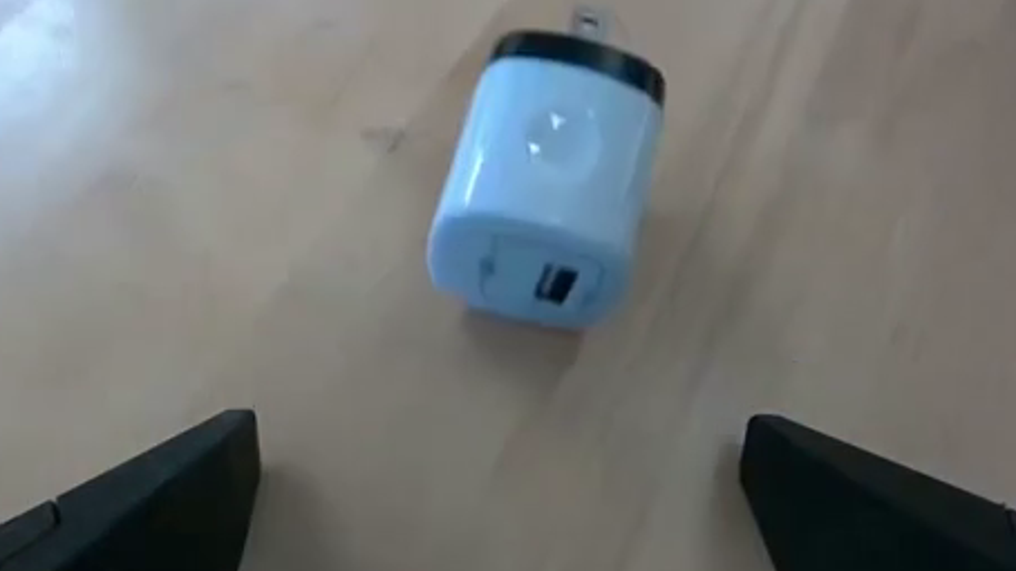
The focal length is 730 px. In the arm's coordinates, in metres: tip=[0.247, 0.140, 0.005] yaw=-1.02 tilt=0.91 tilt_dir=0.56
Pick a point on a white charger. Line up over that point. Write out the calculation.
White charger: at (549, 180)
Where the gripper would land: (499, 480)
Error right in the image ≈ 0.006 m
Error up in the image ≈ 0.033 m
Image right, in the arm's axes = (cos(yaw), sin(yaw)) = (cos(-1.02), sin(-1.02)) = (0.523, -0.852)
Image up, in the arm's axes = (-sin(yaw), cos(yaw)) = (0.852, 0.523)
Move = error right · image right + error up · image up = 0.006 · (0.523, -0.852) + 0.033 · (0.852, 0.523) = (0.031, 0.012) m
Target = tip + move = (0.247, 0.140) + (0.031, 0.012) = (0.278, 0.152) m
Distance to move = √(0.031² + 0.012²) = 0.033 m
Lined up before moving (within 0.02 m)? 0.033 ≥ 0.02, so no
